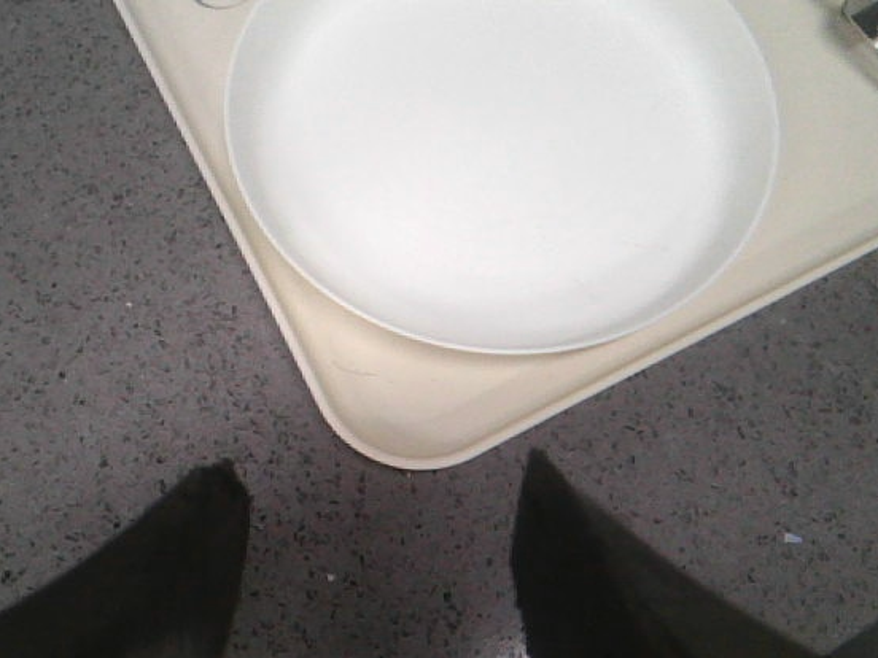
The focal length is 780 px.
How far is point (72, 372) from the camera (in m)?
0.251
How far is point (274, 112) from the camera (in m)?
0.280
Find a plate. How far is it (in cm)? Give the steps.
Location: (505, 175)
Edges: (236, 176), (773, 176)
Span in the image = 773 - 236 = 537 px
Real span ≈ 17.6 cm
Depth = focal length * real span / span in the image = 780 * 17.6 / 537 = 25.6 cm
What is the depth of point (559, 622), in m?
0.103
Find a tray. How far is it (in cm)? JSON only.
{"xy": [414, 404], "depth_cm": 24.6}
